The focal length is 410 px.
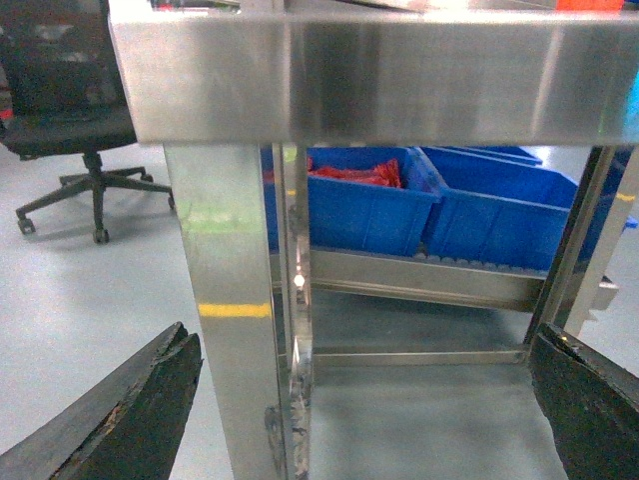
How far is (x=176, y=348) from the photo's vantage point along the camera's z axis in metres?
0.087

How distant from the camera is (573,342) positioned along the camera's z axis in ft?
0.282

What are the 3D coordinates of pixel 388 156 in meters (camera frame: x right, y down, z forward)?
(0.176, -0.264, 1.139)

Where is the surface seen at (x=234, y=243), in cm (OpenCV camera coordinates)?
(-4.0, -0.2, 17.2)

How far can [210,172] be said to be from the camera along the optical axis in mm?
160

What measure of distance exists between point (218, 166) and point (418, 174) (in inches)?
35.88

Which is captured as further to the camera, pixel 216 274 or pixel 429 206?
pixel 429 206

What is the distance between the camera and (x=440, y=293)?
953 mm

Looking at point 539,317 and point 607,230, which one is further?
point 539,317

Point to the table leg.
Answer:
[235, 311]

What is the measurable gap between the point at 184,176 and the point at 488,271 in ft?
2.874

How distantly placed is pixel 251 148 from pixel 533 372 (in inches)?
4.76

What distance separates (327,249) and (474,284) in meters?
0.358

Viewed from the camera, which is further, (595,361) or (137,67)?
(137,67)

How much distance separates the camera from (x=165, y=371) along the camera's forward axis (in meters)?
0.081

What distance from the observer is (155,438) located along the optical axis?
0.079m

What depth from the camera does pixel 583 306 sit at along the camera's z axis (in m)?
0.813

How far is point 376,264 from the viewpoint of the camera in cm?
90.7
